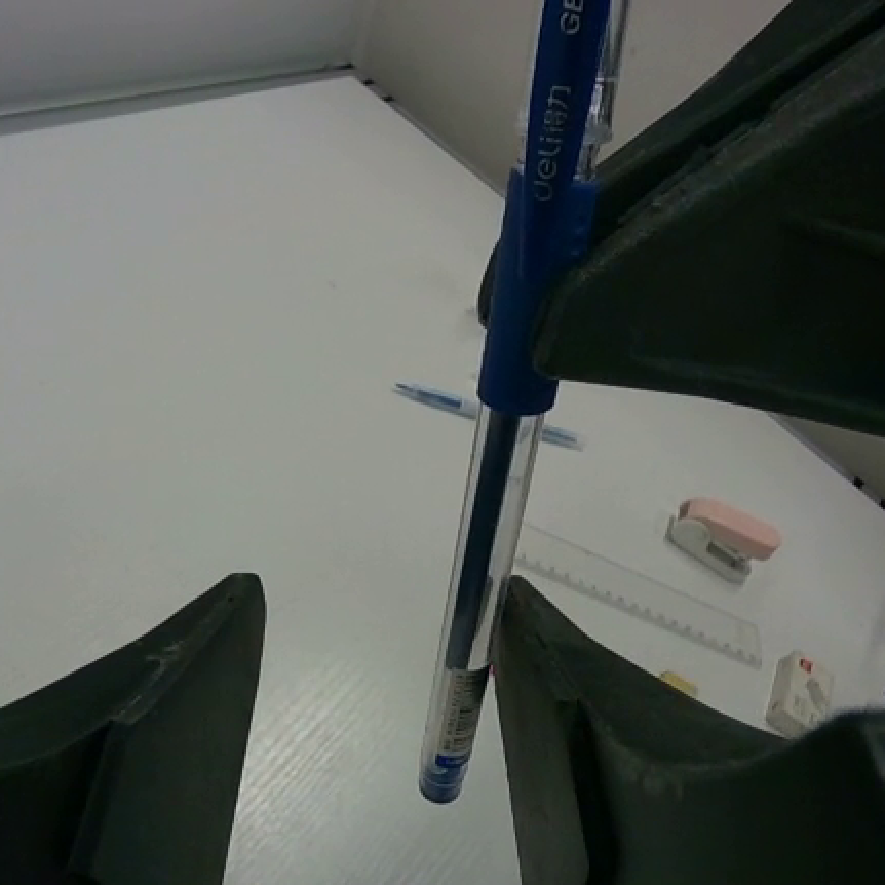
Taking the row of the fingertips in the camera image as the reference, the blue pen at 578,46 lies above it.
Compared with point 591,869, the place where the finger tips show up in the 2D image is higher.
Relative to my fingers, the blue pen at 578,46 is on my right.
